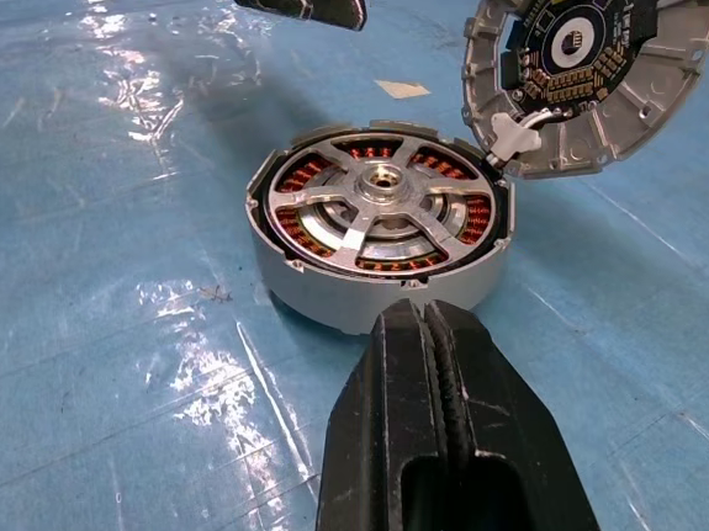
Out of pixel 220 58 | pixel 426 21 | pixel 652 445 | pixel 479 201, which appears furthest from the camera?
pixel 426 21

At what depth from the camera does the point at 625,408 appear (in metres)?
0.149

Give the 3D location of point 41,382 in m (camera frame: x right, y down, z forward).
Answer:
(-0.096, 0.036, 0.149)

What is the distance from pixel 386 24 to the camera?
0.378 m

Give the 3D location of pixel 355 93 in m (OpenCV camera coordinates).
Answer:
(0.001, -0.104, 0.293)

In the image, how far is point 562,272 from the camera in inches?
7.45

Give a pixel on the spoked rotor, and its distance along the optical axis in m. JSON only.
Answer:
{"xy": [376, 201], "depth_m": 0.164}

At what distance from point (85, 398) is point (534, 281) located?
0.159 meters

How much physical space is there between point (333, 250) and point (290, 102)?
6.28 inches

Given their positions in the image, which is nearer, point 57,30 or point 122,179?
point 122,179

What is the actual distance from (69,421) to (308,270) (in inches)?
3.22

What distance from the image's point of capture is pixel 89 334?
6.39 inches

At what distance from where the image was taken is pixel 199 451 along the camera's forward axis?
0.136 m

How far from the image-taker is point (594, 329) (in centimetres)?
17.0

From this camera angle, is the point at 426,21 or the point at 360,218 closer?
the point at 360,218

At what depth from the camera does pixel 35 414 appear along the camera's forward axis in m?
0.141

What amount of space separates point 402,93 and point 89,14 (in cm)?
25.8

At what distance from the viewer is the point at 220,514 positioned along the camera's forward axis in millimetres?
125
